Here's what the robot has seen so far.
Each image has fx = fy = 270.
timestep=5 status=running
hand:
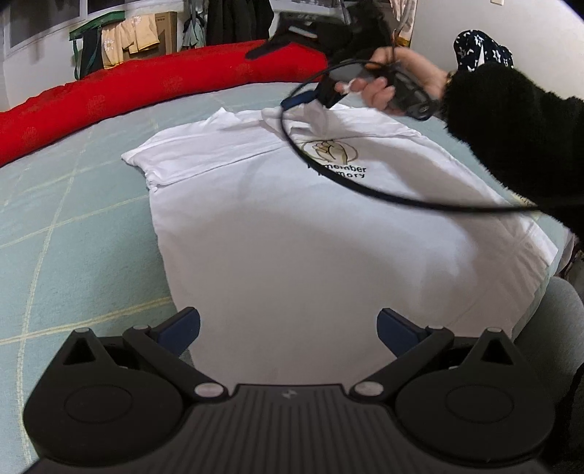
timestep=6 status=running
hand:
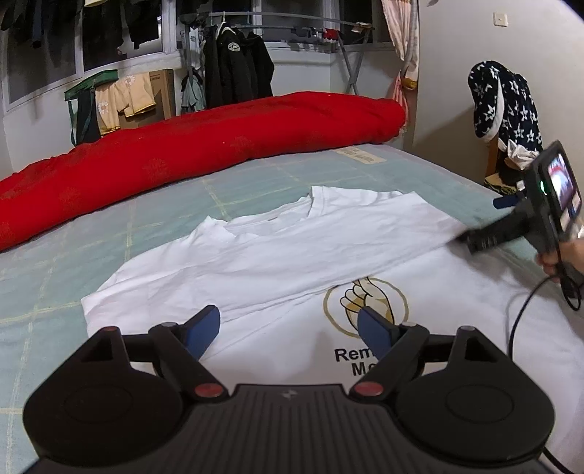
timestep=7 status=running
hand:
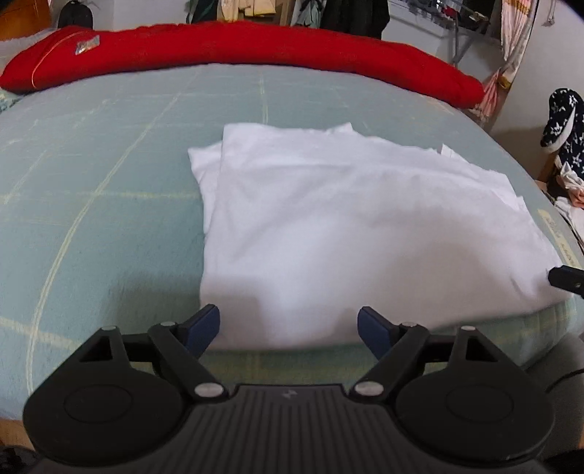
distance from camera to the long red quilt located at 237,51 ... 20.8 inches
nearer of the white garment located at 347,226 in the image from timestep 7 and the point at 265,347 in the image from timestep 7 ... the point at 265,347 in the image from timestep 7
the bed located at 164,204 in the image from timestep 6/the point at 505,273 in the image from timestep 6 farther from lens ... the bed located at 164,204 in the image from timestep 6
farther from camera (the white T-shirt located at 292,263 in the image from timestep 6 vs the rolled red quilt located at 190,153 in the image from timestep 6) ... the rolled red quilt
